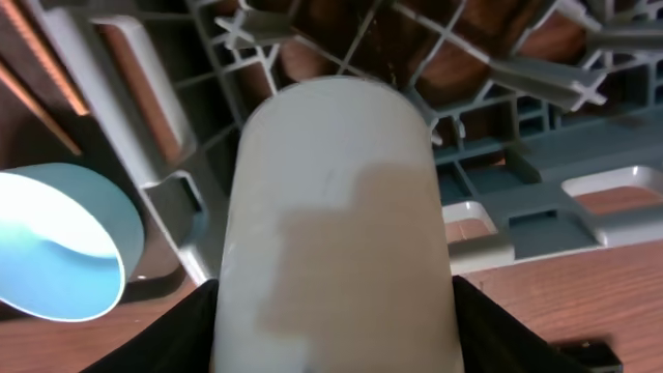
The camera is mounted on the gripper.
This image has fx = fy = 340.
Prompt: From where this photo was taken, how far away is the blue bowl? I need it in millimetres.
Response: About 270 millimeters.

Prompt: Estimate the distance from the camera to point (67,355). I need it in millimetres.
Response: About 338 millimeters.

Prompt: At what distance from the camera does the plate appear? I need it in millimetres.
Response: No plate in view.

